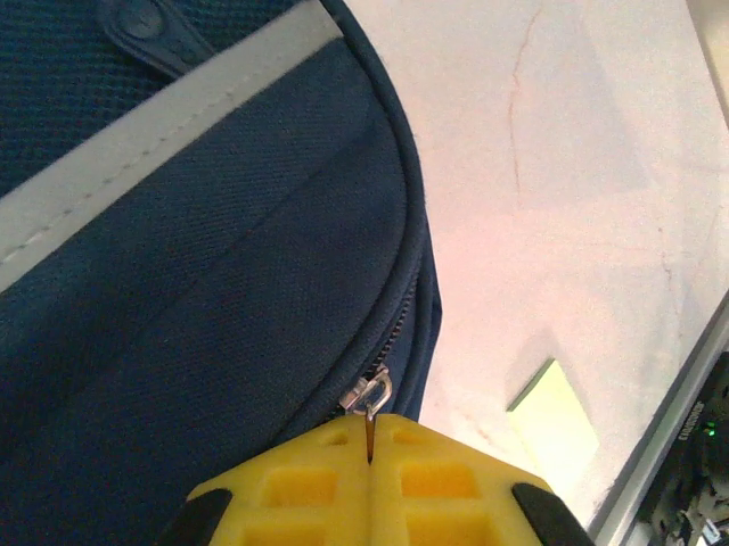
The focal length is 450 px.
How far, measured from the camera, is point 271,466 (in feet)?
0.230

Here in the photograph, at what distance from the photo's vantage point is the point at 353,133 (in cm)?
9.1

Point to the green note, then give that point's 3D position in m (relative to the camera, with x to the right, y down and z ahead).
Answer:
(555, 423), at (0.125, 0.099, 0.292)

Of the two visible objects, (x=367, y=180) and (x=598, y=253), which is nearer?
(x=367, y=180)

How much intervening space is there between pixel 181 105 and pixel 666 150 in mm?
439

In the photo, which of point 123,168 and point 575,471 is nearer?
point 123,168

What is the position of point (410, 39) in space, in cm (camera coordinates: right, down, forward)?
(2.5, -13.0, 24.8)

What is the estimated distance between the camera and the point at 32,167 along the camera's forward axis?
77 mm

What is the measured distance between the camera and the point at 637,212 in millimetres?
359

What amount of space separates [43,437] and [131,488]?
0.051 ft

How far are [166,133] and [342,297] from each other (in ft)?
0.137

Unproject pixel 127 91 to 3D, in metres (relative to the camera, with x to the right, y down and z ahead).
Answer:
(-0.044, -0.033, 0.082)

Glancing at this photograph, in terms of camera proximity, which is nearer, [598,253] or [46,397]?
[46,397]

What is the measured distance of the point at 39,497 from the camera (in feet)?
0.222

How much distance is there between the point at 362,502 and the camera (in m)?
0.060

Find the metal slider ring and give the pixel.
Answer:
[367,394]

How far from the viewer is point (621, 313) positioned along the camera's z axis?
0.340 m

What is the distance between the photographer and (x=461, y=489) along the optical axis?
70 mm
